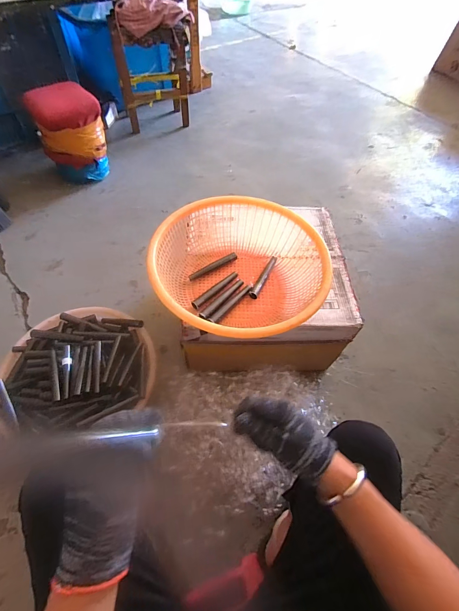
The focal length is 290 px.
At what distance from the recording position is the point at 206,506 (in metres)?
0.730

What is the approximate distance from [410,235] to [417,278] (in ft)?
0.786

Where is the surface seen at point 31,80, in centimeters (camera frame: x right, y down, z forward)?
(-92.5, -105.2, 136.9)

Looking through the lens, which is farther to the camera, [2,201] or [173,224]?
[2,201]

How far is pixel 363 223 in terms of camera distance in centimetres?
134.1

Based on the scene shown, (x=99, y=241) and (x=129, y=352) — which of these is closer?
(x=129, y=352)

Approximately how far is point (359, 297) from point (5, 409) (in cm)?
119.7

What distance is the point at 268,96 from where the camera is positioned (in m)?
1.902

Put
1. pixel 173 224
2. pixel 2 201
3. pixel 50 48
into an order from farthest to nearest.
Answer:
pixel 50 48 > pixel 2 201 > pixel 173 224

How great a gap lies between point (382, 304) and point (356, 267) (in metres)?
0.176

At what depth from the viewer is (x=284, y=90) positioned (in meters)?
1.909

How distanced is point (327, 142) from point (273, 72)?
2.465 ft

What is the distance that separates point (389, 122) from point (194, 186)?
52.25 inches

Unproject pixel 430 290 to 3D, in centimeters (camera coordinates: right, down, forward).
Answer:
(79.3, -6.0, 115.7)

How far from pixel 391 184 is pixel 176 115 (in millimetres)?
1270

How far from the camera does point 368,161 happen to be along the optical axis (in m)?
1.632

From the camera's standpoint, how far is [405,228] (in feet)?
4.332

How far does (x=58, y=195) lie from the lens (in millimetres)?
1344

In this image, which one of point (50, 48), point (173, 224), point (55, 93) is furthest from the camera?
point (50, 48)

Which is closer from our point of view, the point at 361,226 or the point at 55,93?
the point at 55,93

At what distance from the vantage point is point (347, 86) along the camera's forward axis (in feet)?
6.285

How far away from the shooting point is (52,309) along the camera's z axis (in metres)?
1.020

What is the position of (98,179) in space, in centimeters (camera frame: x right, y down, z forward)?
(-62.7, -60.5, 140.7)
